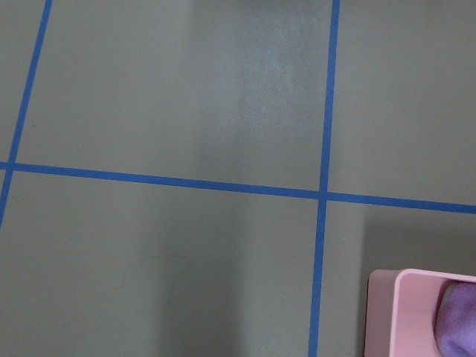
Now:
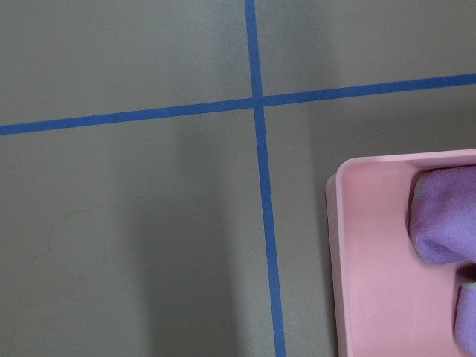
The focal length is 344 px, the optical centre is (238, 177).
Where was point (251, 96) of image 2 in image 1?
[317, 189]
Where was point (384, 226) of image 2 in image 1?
[413, 321]
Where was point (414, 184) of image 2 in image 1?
[443, 290]
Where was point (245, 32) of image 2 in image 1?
[321, 138]
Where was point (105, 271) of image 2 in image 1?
[166, 315]
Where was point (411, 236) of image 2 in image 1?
[436, 335]
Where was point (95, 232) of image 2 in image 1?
[165, 278]
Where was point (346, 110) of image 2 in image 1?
[394, 217]
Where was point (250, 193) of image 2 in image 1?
[304, 271]
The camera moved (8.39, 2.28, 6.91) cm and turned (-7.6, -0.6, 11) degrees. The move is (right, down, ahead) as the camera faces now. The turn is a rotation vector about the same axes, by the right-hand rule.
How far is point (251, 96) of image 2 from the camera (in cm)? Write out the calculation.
In image 1: (317, 189)
Lens distortion: small
Without the rotation = (317, 189) rotated by (7.6, 0.6, -11) degrees = (318, 128)
Disparity in x = 318 − 251 = 67 px
Pixels from centre = 318 − 238 = 80 px
Depth = (focal length × move right − pixels from centre × move ahead) / disparity = (344 × 8.39 − 80 × 6.91) / 67 = (2886.16 − 552.8) / 67 = 2333.36 / 67 = 34.8 cm
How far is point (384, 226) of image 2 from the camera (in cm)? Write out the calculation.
In image 1: (413, 321)
Lens distortion: small
Without the rotation = (413, 321) rotated by (7.6, 0.6, -11) degrees = (430, 236)
Disparity in x = 430 − 384 = 46 px
Pixels from centre = 430 − 238 = 192 px
Depth = (focal length × move right − pixels from centre × move ahead) / disparity = (344 × 8.39 − 192 × 6.91) / 46 = (2886.16 − 1326.72) / 46 = 1559.44 / 46 = 33.9 cm
